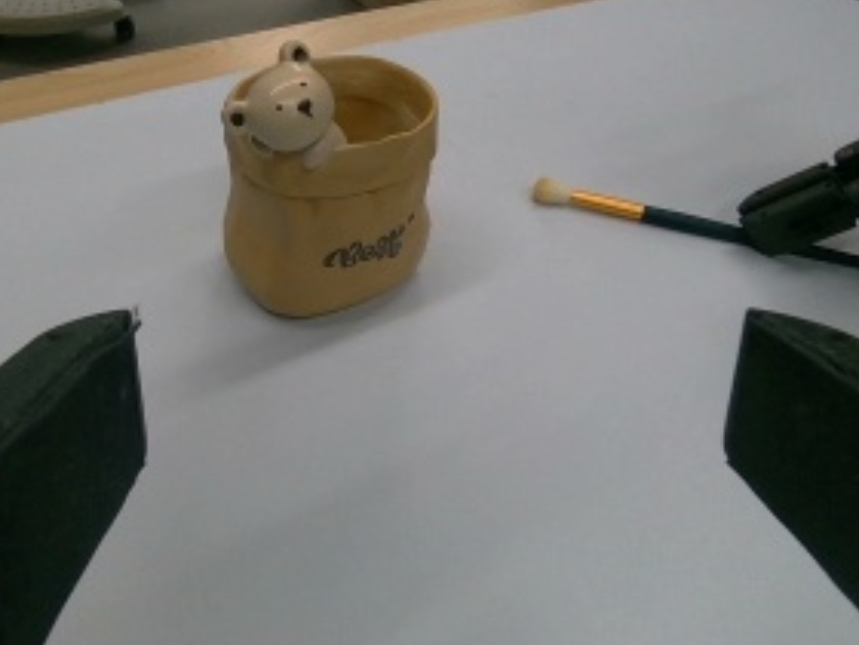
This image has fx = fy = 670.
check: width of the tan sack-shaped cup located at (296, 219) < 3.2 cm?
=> no
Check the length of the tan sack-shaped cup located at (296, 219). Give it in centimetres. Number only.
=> 10.2
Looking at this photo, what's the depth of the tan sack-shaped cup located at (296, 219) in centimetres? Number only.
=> 23.3
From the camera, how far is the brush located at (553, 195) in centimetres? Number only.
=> 32.6
